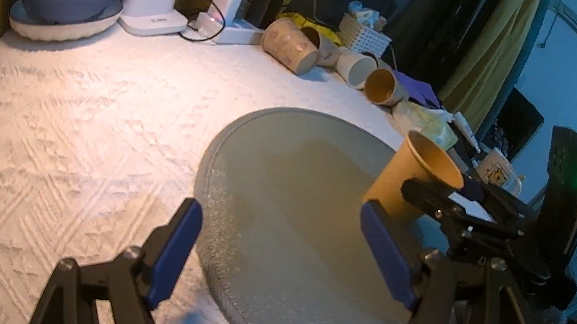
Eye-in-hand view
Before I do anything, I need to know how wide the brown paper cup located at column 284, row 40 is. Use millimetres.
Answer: 60 mm.
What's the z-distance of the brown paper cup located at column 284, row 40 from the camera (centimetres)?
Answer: 38 cm.
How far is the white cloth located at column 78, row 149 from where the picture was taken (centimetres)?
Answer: 13 cm.
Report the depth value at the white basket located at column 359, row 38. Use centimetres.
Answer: 50 cm.
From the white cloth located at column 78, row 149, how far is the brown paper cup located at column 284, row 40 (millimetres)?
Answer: 328 mm.
